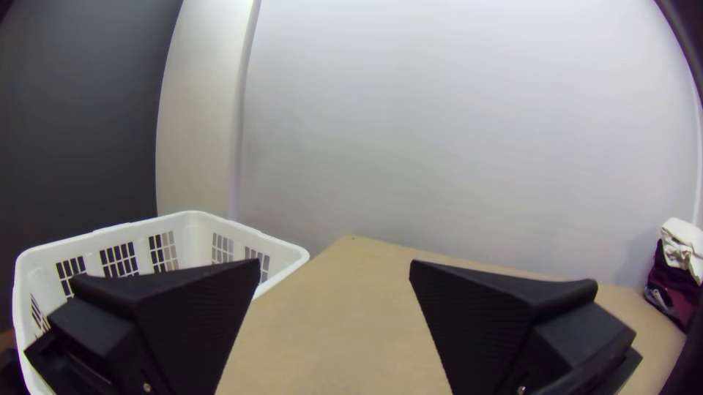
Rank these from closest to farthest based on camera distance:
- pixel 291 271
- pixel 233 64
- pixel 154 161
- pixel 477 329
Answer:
pixel 477 329, pixel 291 271, pixel 233 64, pixel 154 161

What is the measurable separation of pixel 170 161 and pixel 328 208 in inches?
29.11

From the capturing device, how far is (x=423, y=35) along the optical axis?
500 millimetres

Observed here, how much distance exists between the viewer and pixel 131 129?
0.80 metres

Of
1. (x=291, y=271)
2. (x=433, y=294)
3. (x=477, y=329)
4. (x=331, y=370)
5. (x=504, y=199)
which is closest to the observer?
(x=477, y=329)

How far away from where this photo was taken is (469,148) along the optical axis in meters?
0.52

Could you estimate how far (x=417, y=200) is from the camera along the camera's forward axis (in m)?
0.59

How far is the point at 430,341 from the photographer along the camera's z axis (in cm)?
25.8

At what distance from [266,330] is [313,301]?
88mm

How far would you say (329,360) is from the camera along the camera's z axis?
227 mm

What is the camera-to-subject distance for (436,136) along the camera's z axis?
0.54m

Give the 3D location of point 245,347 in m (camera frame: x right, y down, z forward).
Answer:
(-0.095, 0.157, 0.228)

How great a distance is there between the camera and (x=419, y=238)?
59.8 cm

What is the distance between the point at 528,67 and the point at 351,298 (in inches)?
25.66

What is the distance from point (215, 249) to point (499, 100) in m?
0.81

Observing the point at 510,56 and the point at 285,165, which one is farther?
the point at 285,165

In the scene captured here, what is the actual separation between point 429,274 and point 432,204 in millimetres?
524

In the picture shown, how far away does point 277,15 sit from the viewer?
632 millimetres

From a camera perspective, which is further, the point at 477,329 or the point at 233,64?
the point at 233,64

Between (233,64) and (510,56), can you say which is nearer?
(510,56)

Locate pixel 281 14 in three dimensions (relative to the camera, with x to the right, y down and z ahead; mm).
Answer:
(-166, -595, 627)

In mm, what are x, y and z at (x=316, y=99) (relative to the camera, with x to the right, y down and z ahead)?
(-46, -277, 637)

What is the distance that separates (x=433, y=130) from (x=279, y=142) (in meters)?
0.42
